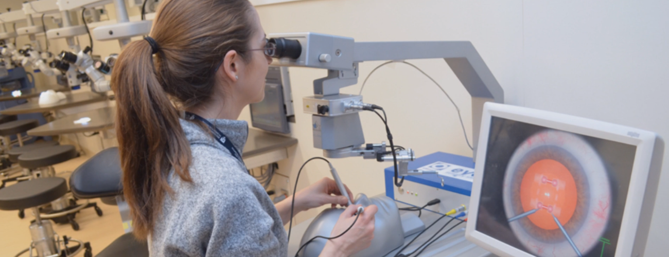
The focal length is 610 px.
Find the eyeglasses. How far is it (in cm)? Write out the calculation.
Position in the image: (265, 50)
Opposite edges: (214, 67), (276, 45)
Apparent size = sqrt((276 - 214)^2 + (67 - 45)^2) = 66 px
Actual size: about 14.4 cm
Distance from the camera = focal length * actual size / apparent size = 610 * 14.4 / 66 = 133.1 cm
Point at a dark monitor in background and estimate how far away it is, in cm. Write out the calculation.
Position in the image: (274, 103)
Opposite edges: (269, 131), (280, 67)
Apparent size = sqrt((280 - 269)^2 + (131 - 67)^2) = 65 px
Actual size: about 30.3 cm
Distance from the camera = focal length * actual size / apparent size = 610 * 30.3 / 65 = 284.4 cm
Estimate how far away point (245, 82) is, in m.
1.379
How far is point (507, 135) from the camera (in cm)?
131.6
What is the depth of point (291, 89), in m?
2.788
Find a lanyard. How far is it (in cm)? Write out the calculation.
Position in the image: (218, 136)
Opposite edges: (187, 111), (243, 161)
Apparent size = sqrt((243 - 187)^2 + (161 - 111)^2) = 75 px
Actual size: about 16.6 cm
Distance from the camera = focal length * actual size / apparent size = 610 * 16.6 / 75 = 135.0 cm
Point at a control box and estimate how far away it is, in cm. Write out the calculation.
Position in the image: (434, 183)
Opposite edges: (385, 189), (473, 176)
Apparent size = sqrt((473 - 385)^2 + (189 - 176)^2) = 89 px
Actual size: about 25.4 cm
Distance from the camera = focal length * actual size / apparent size = 610 * 25.4 / 89 = 174.1 cm
